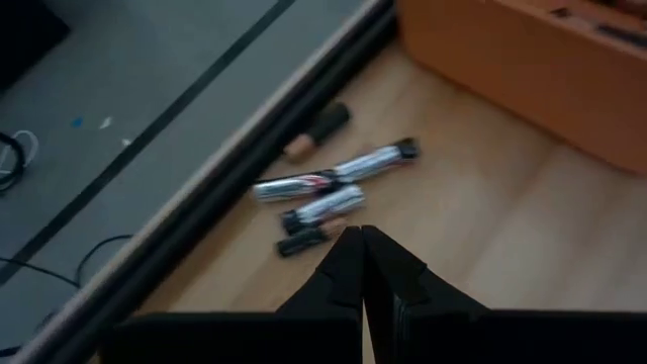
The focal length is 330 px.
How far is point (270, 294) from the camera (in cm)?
18.6
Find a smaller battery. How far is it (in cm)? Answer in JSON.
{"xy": [345, 200], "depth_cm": 18.8}
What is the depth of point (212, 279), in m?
0.20
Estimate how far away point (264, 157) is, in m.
0.20
